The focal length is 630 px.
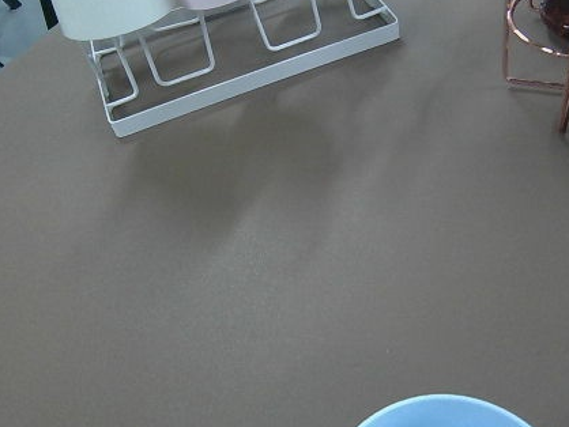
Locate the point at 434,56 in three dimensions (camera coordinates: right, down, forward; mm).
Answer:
(110, -115, 456)

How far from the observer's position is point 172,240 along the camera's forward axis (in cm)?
38.8

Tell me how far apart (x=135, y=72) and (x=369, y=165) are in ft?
0.732

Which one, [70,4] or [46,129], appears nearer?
[70,4]

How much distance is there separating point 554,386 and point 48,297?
0.918 ft

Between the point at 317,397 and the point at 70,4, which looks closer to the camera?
the point at 317,397

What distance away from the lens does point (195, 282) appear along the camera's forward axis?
362 millimetres

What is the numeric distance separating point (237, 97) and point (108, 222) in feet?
0.439

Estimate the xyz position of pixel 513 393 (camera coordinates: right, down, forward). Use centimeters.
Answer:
(10.3, 8.2, 27.7)

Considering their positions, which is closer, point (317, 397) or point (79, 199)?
point (317, 397)

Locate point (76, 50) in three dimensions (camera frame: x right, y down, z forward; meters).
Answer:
(-0.177, -0.140, 0.566)

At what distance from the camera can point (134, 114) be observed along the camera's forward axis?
0.460 m

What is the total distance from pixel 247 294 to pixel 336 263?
52 mm

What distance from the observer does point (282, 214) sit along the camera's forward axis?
383 mm

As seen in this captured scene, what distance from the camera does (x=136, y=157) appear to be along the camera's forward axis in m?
0.449

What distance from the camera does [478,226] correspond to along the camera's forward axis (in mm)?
344

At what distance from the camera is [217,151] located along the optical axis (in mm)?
436

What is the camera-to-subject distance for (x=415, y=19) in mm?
492

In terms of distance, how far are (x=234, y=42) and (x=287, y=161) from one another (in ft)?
0.509

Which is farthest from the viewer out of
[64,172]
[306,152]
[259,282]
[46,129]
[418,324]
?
[46,129]

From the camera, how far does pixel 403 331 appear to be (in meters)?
0.311

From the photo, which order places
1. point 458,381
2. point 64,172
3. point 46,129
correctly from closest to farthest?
point 458,381 → point 64,172 → point 46,129

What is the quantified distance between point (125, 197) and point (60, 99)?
14.3 centimetres
